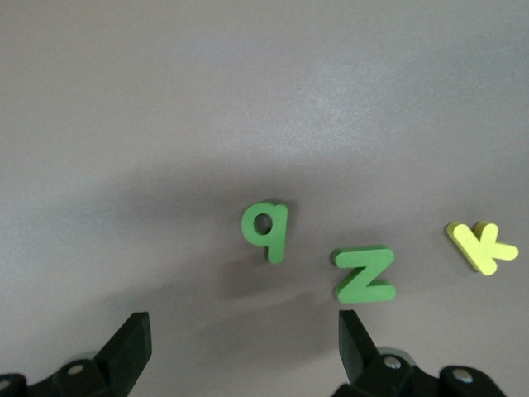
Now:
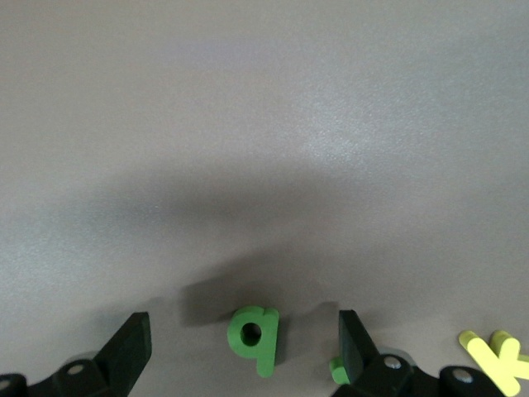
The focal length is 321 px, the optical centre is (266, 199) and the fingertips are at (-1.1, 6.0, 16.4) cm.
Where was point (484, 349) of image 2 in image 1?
[467, 233]
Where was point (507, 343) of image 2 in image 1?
[487, 228]
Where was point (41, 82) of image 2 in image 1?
out of view
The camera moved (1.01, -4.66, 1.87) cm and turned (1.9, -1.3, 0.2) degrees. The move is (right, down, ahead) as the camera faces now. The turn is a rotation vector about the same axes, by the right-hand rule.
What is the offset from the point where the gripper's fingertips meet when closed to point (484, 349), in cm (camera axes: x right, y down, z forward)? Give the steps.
In image 1: (467, 233)
Lens distortion: small
With the camera's turn undone = (467, 233) rotated by (-1.9, 1.3, -0.2) degrees = (478, 244)
Disparity in y = 244 - 349 = -105 px
Pixels from centre = 244 - 199 = 45 px
Depth = (focal length * move down - pixels from centre * move ahead) / disparity = (321 * (-4.66) - 45 * 1.87) / (-105) = (-1495.86 - 84.15) / (-105) = -1580.01 / (-105) = 15.0 cm
Right of the camera = (x - centre x) * depth / focal length = (484 - 266) * 15.0 / 321 = 10.2 cm
Down from the camera = (y - centre y) * depth / focal length = (349 - 199) * 15.0 / 321 = 7.0 cm
From the fingertips = (right, down, depth) - fingertips = (10.2, 7.0, 15.0) - (-1.1, 6.0, 16.4) = (11.3, 1.0, -1.4) cm
Between the fingers? no
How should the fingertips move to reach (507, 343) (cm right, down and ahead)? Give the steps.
In image 1: (487, 228)
Lens distortion: small
With the camera's turn undone = (487, 228) rotated by (-1.9, 1.3, -0.2) degrees = (499, 239)
Disparity in y = 239 - 343 = -104 px
Pixels from centre = 239 - 199 = 40 px
Depth = (focal length * move down - pixels from centre * move ahead) / disparity = (321 * (-4.66) - 40 * 1.87) / (-104) = (-1495.86 - 74.8) / (-104) = -1570.66 / (-104) = 15.1 cm
Right of the camera ~ 11.5 cm
Down from the camera ~ 6.8 cm
From the fingertips = (right, down, depth) - fingertips = (11.5, 6.8, 15.1) - (-1.1, 6.0, 16.4) = (12.6, 0.8, -1.3) cm
Between the fingers? no
